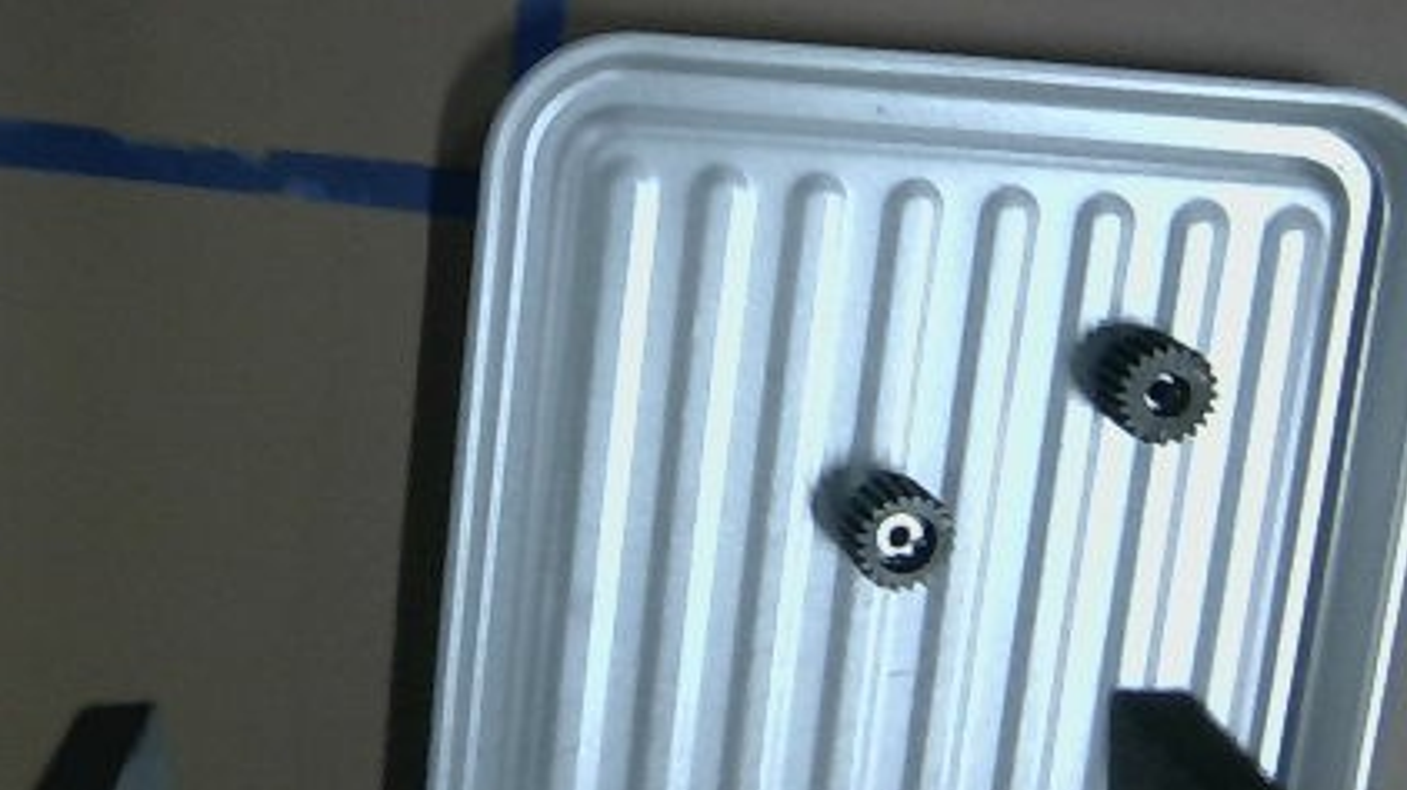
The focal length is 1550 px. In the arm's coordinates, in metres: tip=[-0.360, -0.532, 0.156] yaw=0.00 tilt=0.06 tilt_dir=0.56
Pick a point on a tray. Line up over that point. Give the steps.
Tray: at (938, 78)
Going straight down, the gripper lands at: (531, 392)
Error right in the picture ≈ 0.083 m
Error up in the picture ≈ 0.063 m
Picture right, in the arm's axes = (cos(yaw), sin(yaw)) = (cos(0.00), sin(0.00)) = (1.000, 0.000)
Picture up, in the arm's axes = (-sin(yaw), cos(yaw)) = (0.000, 1.000)
Move = error right · picture right + error up · picture up = 0.083 · (1.000, 0.000) + 0.063 · (0.000, 1.000) = (0.083, 0.063) m
Target = tip + move = (-0.360, -0.532) + (0.083, 0.063) = (-0.277, -0.469) m
Distance to move = √(0.083² + 0.063²) = 0.104 m
Lined up before the move (within 0.02 m)? 0.104 ≥ 0.02, so no
